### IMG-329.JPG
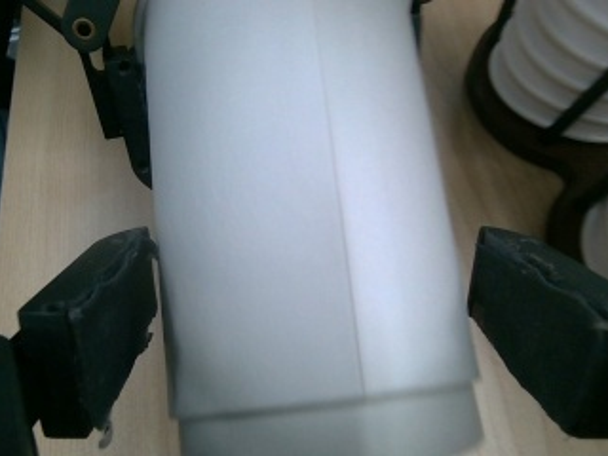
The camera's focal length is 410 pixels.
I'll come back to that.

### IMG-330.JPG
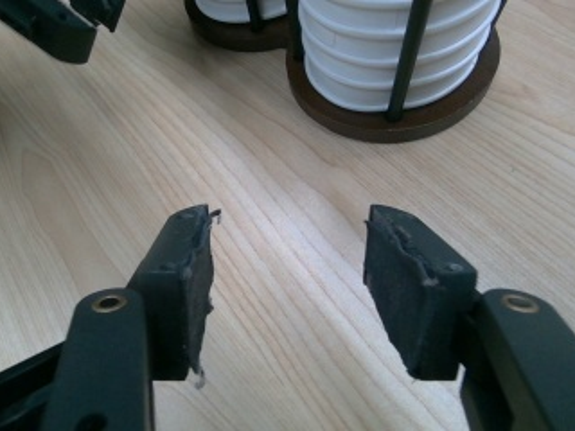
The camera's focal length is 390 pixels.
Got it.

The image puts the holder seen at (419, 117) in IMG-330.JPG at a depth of 18.9 cm.
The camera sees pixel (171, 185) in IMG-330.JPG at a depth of 20.7 cm.
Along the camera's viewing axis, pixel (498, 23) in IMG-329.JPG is 22.2 cm out.
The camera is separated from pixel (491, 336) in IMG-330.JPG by 6.4 cm.
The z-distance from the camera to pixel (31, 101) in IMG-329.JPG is 23.7 cm.
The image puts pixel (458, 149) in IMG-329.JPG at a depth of 22.3 cm.
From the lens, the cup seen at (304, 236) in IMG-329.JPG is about 7.4 cm away.
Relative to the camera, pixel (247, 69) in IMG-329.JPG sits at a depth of 8.6 cm.
